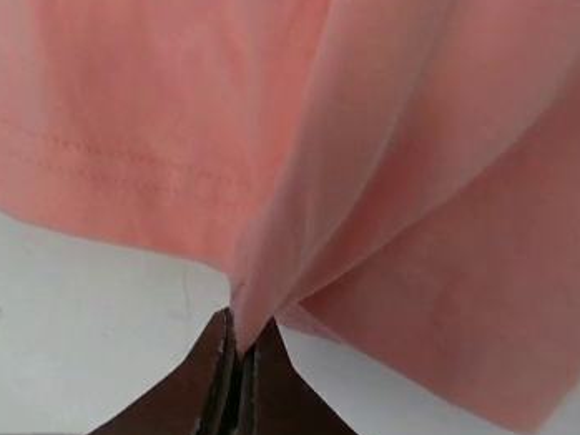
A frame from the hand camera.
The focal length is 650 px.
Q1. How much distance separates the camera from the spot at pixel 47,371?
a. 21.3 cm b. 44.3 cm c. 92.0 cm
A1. a

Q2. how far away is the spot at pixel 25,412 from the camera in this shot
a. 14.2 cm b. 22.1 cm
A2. b

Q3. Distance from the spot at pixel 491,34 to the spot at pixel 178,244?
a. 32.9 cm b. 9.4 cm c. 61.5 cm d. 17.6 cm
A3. b

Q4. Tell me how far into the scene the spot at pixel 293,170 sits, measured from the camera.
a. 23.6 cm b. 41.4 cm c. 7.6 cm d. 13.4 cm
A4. d

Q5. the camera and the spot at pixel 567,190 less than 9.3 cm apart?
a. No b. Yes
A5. a

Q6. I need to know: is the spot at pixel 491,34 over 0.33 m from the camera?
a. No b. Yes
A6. a

